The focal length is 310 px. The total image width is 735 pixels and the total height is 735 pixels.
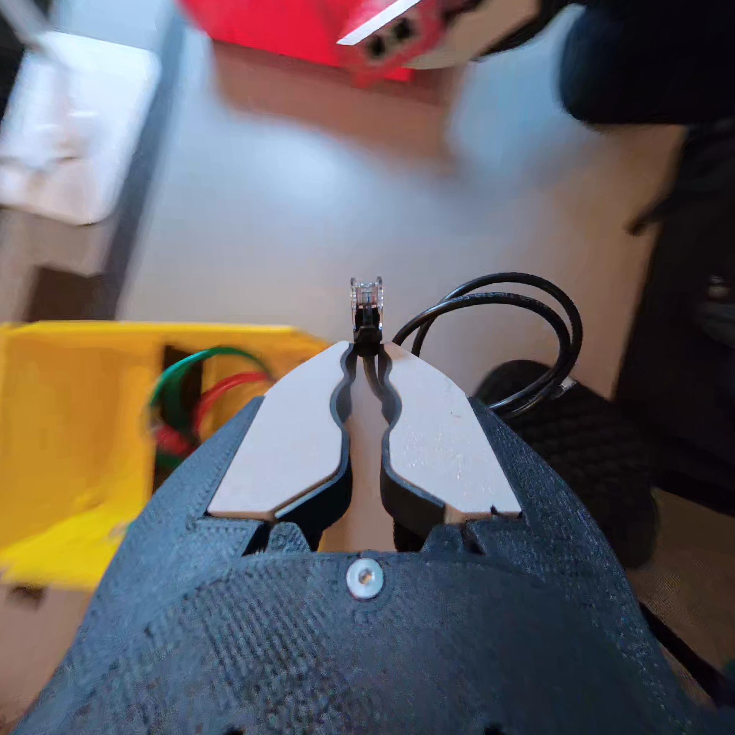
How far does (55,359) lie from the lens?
31.8cm

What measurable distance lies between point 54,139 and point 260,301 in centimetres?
34.0

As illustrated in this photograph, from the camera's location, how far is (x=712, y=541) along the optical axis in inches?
36.90

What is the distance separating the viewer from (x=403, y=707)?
0.04m

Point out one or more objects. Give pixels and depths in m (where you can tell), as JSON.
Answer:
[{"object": "switch", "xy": [391, 36], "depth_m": 0.176}, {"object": "black ethernet cord", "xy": [554, 318]}]

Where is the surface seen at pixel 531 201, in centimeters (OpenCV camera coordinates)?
(17.3, -17.5, 32.5)

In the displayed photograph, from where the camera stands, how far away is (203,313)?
1.194ft

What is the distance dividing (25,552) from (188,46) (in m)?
0.58

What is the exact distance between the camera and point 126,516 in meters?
0.35

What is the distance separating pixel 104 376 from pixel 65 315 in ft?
0.33

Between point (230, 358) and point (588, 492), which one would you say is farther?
point (230, 358)

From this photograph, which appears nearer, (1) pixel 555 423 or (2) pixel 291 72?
(1) pixel 555 423

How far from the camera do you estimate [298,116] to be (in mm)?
359

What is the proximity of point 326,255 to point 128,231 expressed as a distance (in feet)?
0.83

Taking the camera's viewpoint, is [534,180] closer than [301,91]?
Yes

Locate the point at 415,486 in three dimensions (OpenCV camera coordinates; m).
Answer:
(0.011, 0.026, 0.068)

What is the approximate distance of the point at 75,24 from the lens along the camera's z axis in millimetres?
398

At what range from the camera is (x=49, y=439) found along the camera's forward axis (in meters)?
0.32
